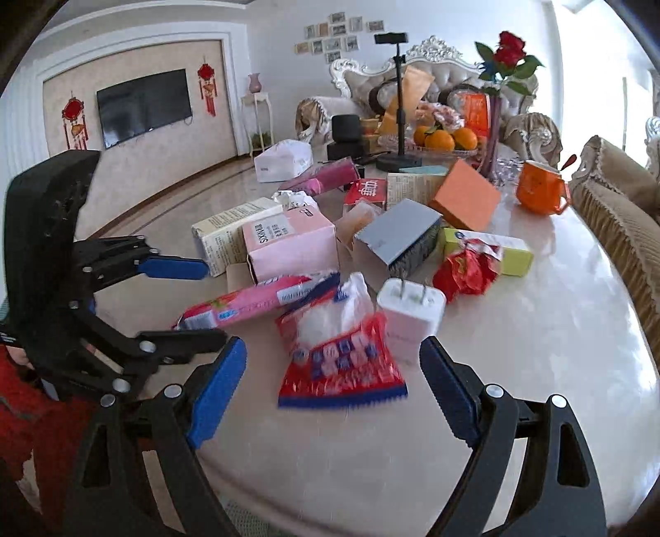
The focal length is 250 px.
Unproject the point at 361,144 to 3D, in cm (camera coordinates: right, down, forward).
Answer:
(7.1, -32.3, 58.5)

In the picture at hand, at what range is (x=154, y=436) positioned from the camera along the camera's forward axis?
0.147 ft

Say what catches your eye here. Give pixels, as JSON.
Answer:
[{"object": "red sleeve", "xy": [25, 397]}]

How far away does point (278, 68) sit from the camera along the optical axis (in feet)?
8.387

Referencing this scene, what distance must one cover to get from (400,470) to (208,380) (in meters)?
0.105

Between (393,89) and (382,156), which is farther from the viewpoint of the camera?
(393,89)

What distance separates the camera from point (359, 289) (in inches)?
5.58

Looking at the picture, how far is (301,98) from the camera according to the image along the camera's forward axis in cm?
275.6

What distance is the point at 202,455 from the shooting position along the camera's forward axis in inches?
4.21

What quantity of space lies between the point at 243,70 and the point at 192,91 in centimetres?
87.1

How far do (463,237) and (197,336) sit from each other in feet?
0.758

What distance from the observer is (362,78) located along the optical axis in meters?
1.694

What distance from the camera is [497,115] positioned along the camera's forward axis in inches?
14.15

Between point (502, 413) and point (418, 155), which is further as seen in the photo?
point (418, 155)

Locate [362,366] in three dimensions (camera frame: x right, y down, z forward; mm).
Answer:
(15, 48, 121)

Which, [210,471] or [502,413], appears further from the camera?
[210,471]

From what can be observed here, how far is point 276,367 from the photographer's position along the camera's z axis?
15.9cm

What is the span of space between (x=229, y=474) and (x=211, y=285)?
180 mm
